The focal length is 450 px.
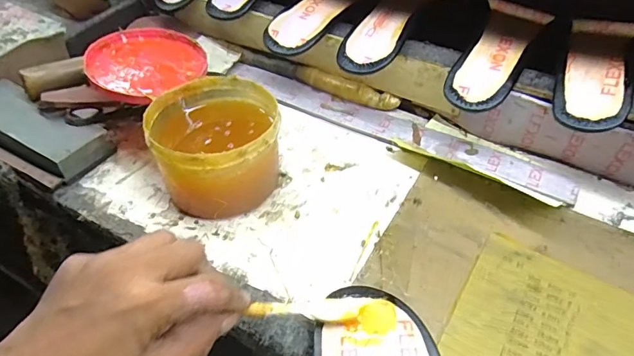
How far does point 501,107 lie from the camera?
0.46m

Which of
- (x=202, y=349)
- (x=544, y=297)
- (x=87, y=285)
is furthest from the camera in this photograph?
(x=544, y=297)

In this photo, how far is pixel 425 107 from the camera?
53.2 centimetres

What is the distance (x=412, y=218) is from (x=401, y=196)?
3.2 centimetres

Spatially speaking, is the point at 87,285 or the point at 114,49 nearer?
the point at 87,285

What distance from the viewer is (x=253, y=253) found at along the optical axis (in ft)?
1.31

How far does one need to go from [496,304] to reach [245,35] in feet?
1.45

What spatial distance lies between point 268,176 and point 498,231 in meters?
0.22

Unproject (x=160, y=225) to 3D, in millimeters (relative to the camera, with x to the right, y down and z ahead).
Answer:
(-148, 45, 425)

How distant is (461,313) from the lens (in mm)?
351

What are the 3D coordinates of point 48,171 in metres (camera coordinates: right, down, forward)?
(-0.271, -0.007, 0.454)

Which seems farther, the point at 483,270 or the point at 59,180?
the point at 59,180

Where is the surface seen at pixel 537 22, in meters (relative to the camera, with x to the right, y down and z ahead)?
(0.235, -0.165, 0.479)

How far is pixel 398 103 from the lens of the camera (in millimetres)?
537

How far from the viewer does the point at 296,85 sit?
57.9 centimetres

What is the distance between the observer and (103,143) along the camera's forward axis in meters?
0.48

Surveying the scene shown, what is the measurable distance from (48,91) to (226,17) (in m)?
0.22

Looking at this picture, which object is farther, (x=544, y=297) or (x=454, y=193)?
(x=454, y=193)

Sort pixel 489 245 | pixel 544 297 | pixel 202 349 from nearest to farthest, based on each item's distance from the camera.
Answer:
1. pixel 202 349
2. pixel 544 297
3. pixel 489 245

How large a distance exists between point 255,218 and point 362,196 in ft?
0.35

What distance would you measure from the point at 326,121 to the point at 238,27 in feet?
0.62

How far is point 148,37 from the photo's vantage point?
1.670 feet

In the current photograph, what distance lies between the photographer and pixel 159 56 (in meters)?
0.48
